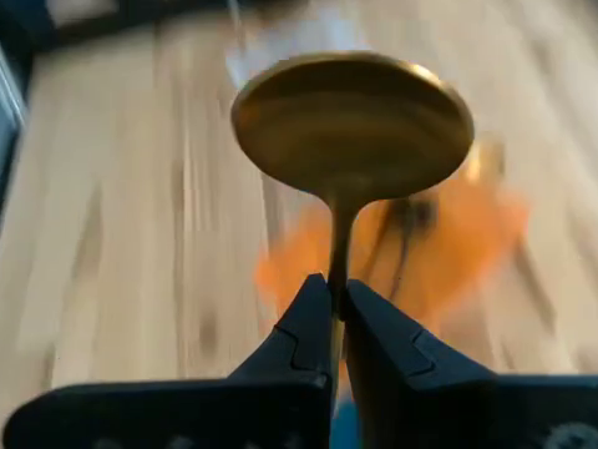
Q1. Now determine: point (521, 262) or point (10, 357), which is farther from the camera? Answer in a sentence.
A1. In terms of distance to the camera, between point (521, 262) and point (10, 357) the larger belongs to point (10, 357).

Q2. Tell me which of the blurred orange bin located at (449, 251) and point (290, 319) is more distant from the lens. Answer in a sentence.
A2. When the blurred orange bin located at (449, 251) and point (290, 319) are compared by camera distance, the farther is the blurred orange bin located at (449, 251).

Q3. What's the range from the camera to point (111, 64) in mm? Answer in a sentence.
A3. Along the camera's viewing axis, point (111, 64) is 571mm out.

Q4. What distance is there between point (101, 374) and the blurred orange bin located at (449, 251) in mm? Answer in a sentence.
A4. distance from point (101, 374) to the blurred orange bin located at (449, 251) is roughly 336mm

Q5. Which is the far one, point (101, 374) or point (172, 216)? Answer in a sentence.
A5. Comparing how far point (101, 374) and point (172, 216) are from the camera, the farther is point (172, 216).

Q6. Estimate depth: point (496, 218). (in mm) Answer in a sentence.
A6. Measured from the camera, point (496, 218) is 363mm away.

